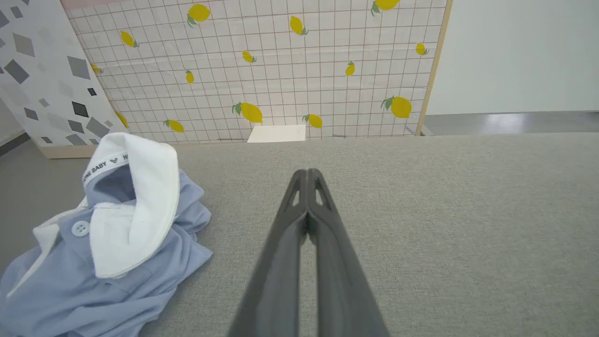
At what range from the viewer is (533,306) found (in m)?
0.173

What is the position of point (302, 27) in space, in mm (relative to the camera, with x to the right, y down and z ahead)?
(14, -438, 754)

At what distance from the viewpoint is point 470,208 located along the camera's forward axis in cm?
26.2

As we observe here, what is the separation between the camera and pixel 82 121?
3.265 ft

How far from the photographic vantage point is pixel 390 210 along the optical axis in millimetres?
271

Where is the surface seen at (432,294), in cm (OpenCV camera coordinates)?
(11.6, 11.6, 19.2)

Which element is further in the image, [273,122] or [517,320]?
[273,122]

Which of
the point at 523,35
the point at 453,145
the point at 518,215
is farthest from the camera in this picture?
the point at 523,35

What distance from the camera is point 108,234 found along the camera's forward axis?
6.46 inches

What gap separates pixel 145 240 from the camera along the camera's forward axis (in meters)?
0.171

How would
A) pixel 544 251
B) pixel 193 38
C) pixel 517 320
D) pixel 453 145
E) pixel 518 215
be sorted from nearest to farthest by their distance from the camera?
pixel 517 320 < pixel 544 251 < pixel 518 215 < pixel 453 145 < pixel 193 38

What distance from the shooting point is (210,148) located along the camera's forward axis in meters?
0.448

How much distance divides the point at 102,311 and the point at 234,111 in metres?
0.857

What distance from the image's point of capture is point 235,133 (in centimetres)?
100.7

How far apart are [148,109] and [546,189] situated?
119.2 centimetres

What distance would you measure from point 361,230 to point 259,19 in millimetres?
755

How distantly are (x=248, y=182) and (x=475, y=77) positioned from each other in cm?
115.1

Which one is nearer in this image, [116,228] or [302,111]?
[116,228]

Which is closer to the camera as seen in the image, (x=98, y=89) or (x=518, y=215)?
(x=518, y=215)

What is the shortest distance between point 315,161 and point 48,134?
4.596ft

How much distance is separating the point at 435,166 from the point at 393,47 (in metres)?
0.599

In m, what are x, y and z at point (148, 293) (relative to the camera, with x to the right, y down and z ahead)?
(-0.119, 0.107, 0.177)

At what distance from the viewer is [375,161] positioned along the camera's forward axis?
359mm
